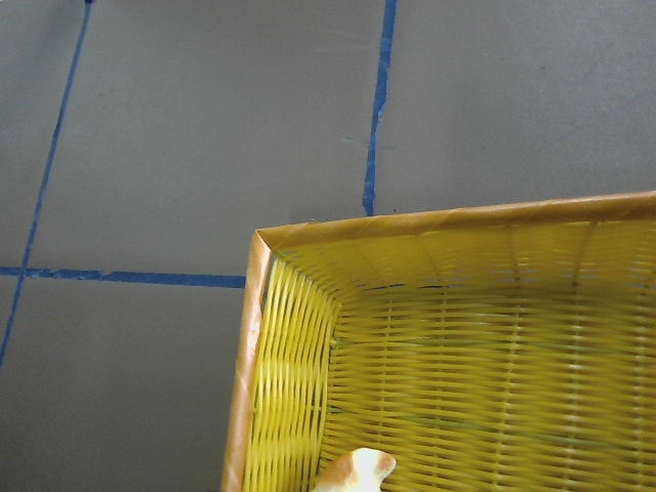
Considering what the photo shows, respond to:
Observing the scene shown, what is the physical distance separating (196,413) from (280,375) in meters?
0.119

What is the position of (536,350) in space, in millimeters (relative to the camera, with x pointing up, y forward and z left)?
(-61, 276, -121)

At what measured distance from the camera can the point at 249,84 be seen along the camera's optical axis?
17.20 inches

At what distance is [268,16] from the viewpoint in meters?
0.449

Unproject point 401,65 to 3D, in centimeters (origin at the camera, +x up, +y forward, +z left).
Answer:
(14.1, 37.2, -5.6)

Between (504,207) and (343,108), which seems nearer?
(504,207)

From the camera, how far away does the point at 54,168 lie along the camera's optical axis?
1.754 feet

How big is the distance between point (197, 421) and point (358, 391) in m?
0.141

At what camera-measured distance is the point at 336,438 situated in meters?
0.314

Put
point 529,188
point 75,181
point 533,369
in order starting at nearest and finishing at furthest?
1. point 533,369
2. point 529,188
3. point 75,181

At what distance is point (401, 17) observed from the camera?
1.256ft

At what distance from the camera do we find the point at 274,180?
397 millimetres

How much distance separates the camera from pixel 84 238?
48.3cm

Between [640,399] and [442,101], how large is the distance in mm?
227

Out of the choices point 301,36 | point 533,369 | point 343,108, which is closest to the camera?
point 533,369

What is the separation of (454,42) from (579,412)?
0.266 metres

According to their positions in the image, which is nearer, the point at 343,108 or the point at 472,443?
the point at 472,443

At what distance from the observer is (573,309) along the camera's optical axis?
0.272 m

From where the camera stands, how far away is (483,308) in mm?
294

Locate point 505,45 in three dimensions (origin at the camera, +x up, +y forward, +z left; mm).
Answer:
(142, 339, -126)

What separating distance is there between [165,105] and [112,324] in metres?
0.222

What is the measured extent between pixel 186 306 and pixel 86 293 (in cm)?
12.8
